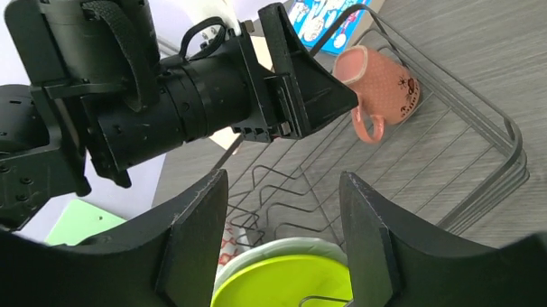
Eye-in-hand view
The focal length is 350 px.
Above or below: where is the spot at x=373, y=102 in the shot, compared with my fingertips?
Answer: above
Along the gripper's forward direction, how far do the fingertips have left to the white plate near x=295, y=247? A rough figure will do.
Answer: 2 inches
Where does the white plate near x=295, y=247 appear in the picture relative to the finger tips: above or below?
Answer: below
